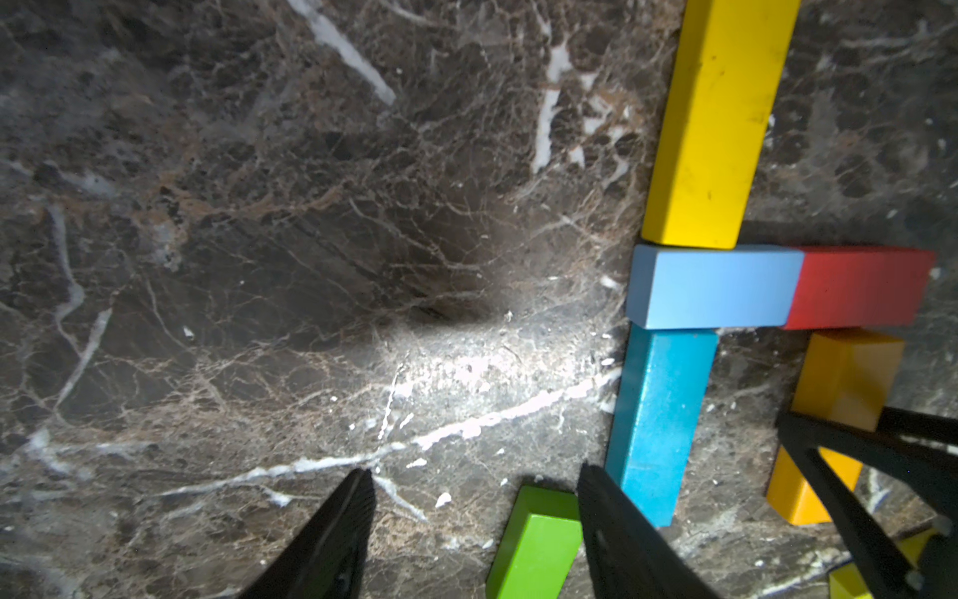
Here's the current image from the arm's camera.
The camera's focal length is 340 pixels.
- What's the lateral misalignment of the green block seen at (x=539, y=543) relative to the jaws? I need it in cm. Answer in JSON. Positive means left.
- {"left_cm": -3.0}
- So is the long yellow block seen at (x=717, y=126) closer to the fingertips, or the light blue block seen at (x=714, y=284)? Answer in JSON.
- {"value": "light blue block"}
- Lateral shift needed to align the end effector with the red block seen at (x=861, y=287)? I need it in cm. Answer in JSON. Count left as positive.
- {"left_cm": -15.4}
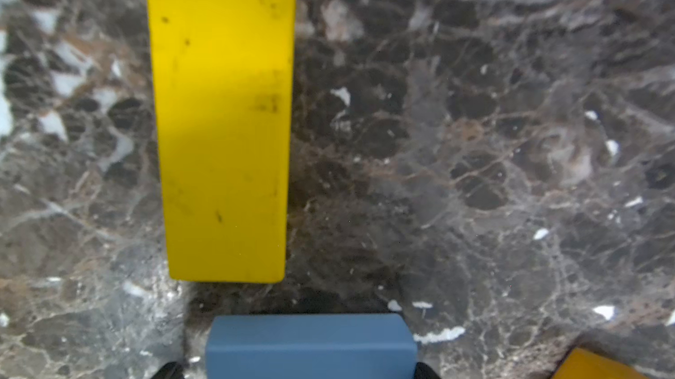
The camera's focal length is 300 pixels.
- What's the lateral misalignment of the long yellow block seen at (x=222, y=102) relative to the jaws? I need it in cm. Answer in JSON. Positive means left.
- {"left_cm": 1.6}
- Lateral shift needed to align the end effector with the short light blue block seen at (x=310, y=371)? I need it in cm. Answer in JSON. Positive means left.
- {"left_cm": -0.4}
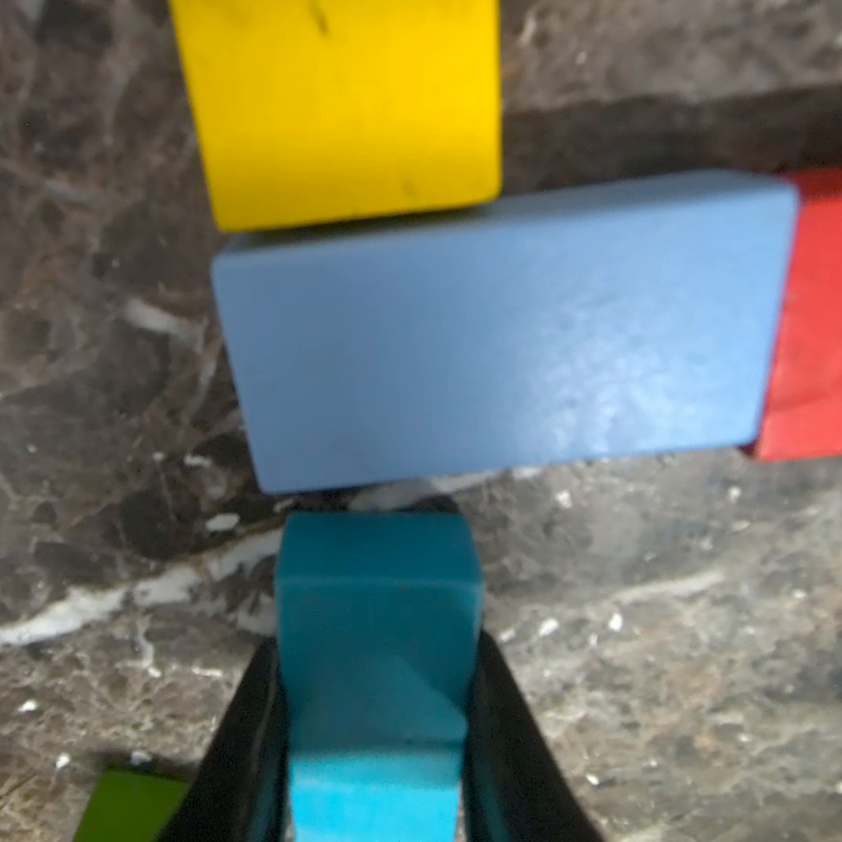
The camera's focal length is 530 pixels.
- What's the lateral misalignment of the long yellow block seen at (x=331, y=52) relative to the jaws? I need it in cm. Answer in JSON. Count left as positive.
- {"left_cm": 0.3}
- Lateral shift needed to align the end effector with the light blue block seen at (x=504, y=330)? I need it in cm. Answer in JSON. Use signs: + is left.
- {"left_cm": -1.5}
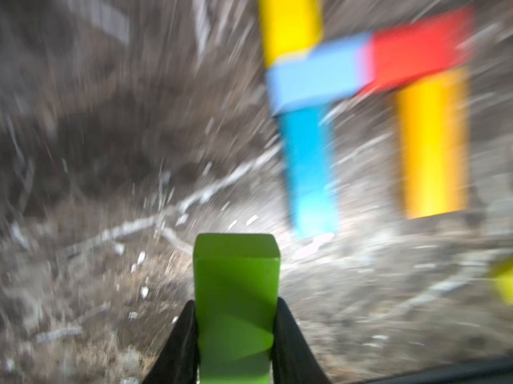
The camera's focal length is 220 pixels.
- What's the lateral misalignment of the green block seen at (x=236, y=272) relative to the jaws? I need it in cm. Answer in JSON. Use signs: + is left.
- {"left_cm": -0.2}
